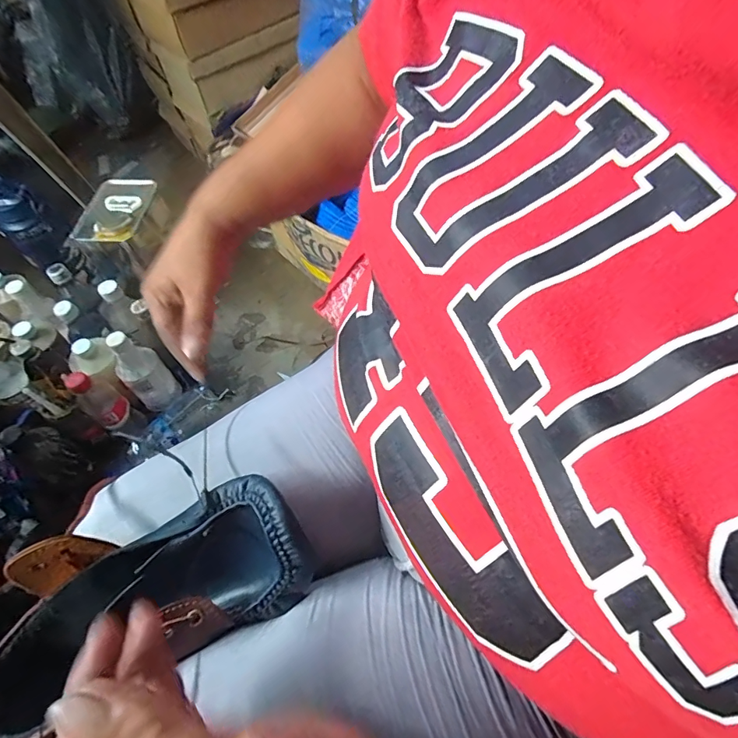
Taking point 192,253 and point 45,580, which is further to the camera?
point 192,253

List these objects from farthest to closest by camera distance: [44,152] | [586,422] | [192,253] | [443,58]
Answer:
[44,152] > [192,253] > [443,58] > [586,422]

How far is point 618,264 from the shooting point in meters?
0.130

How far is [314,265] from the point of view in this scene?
876 millimetres

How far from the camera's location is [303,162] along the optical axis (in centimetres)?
36.9

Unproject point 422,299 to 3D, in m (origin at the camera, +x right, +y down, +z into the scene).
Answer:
(0.020, -0.026, 0.170)

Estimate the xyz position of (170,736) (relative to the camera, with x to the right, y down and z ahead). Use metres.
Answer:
(-0.061, 0.114, 0.141)

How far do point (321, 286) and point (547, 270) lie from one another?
32.70 inches

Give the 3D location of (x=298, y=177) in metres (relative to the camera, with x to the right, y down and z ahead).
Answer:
(-0.058, -0.158, 0.374)

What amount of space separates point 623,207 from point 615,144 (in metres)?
0.020

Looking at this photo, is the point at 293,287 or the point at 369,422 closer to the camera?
the point at 369,422

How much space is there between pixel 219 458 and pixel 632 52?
311 mm

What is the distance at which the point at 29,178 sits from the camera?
1.245 meters

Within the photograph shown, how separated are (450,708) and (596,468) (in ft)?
0.589

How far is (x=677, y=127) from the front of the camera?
12.6 cm

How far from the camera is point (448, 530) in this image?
193 mm

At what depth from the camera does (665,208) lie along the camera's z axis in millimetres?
127

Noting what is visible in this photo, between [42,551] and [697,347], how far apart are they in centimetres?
31.2

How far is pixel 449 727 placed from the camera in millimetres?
220

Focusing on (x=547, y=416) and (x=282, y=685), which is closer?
(x=547, y=416)

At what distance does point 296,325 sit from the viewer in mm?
922

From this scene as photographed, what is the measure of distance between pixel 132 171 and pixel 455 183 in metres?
1.337

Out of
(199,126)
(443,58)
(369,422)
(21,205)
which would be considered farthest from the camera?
(199,126)
